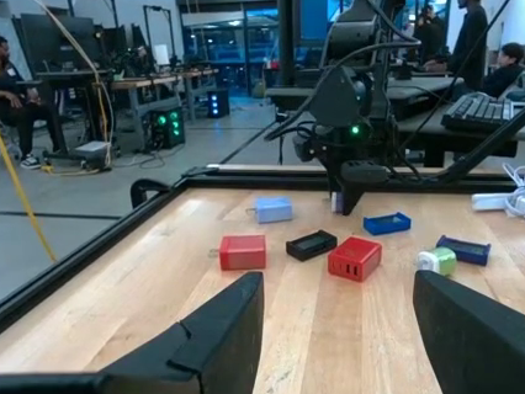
To centre the red block located at <355, 257> in a zoomed-in view, which direction should the image itself be dragged, right or left?
Answer:
Left
Sweeping the red block located at <355, 257> closer to the pale blue block located at <274, 206>: fingers go on which side of the red block located at <355, 257>, right or left, in the camera view?
Answer:
Right
